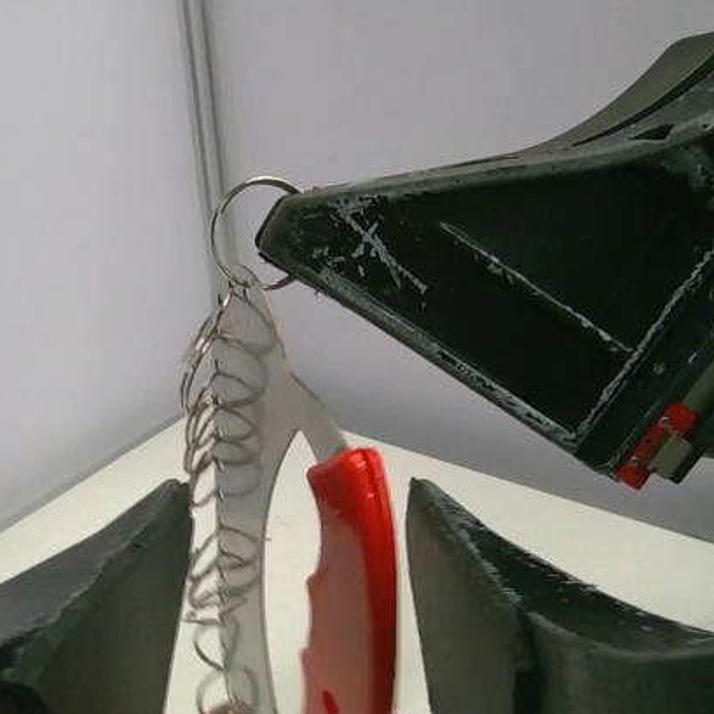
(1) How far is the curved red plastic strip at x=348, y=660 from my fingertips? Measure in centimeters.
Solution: roughly 3.6 cm
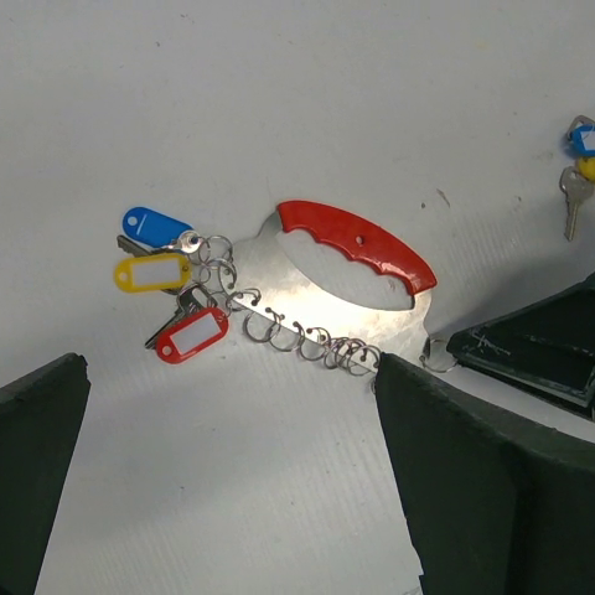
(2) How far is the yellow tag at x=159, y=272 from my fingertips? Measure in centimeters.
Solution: roughly 17.1 cm
